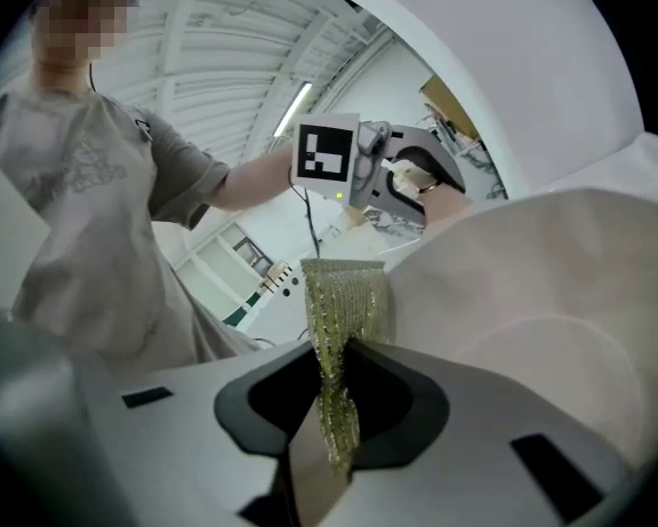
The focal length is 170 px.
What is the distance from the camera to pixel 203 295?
322.0 cm

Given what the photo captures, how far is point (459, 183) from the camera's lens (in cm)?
16.1

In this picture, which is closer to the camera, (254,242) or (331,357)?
(331,357)

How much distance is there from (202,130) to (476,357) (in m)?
3.19

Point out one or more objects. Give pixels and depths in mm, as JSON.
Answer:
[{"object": "scrubber", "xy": [337, 332], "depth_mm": 95}]

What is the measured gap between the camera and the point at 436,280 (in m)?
0.14

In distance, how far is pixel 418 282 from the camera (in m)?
0.15

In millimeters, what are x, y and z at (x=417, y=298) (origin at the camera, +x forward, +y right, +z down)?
(147, 81, 33)

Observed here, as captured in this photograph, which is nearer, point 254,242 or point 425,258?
point 425,258

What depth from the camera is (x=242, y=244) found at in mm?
3580

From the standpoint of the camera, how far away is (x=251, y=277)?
3.57m

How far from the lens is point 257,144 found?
2.90 meters

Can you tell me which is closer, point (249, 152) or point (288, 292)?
point (288, 292)

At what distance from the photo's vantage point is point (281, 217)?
3642mm

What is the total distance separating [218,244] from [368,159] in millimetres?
4136

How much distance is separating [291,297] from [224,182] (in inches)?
90.17

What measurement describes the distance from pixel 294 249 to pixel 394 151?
140.87 inches

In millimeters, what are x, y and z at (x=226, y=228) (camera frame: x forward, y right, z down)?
(3524, -2296, -780)
